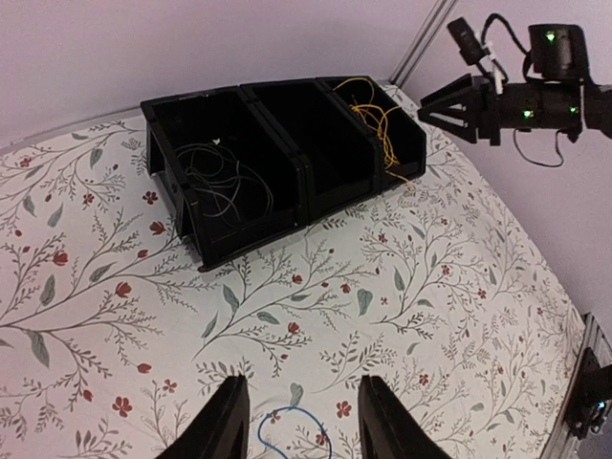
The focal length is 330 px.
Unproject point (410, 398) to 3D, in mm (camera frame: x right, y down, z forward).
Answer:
(114, 183, 300)

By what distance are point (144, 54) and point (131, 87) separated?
0.05 meters

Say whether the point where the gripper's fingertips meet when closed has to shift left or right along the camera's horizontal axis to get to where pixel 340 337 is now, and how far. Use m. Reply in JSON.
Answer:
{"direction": "right", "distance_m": 0.038}

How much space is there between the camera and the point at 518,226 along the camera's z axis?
0.57 m

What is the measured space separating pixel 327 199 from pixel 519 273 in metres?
0.40

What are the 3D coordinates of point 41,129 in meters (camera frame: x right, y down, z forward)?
(-0.350, -0.128, 0.327)

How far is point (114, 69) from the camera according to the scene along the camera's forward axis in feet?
1.11

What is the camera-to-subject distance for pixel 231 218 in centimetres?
34.4

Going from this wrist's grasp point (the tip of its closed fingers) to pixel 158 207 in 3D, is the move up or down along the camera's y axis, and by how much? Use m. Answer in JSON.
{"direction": "up", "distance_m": 0.071}

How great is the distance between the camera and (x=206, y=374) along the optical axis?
0.25 metres

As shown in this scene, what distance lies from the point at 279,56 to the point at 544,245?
665mm

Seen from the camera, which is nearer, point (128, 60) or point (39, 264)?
point (39, 264)

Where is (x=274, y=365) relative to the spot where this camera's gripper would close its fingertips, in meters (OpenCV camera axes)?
(-0.026, 0.076, 0.184)

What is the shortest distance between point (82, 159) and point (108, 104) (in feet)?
0.35

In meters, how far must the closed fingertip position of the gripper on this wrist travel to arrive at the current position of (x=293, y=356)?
0.21

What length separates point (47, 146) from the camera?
12.08 inches

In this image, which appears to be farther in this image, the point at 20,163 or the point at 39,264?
the point at 20,163

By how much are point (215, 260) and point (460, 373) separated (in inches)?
12.25

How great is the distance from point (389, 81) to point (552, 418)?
789mm

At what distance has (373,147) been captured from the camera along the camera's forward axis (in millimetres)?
380

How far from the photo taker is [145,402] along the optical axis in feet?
0.72

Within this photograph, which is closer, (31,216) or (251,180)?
(31,216)

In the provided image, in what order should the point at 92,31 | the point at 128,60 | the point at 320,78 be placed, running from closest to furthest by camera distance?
the point at 92,31
the point at 128,60
the point at 320,78

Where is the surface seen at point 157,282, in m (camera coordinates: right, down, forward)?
(-0.136, 0.053, 0.281)

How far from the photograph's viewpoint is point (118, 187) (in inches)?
12.50

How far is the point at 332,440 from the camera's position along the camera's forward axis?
0.25 metres

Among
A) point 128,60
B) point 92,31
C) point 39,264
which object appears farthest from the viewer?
point 128,60
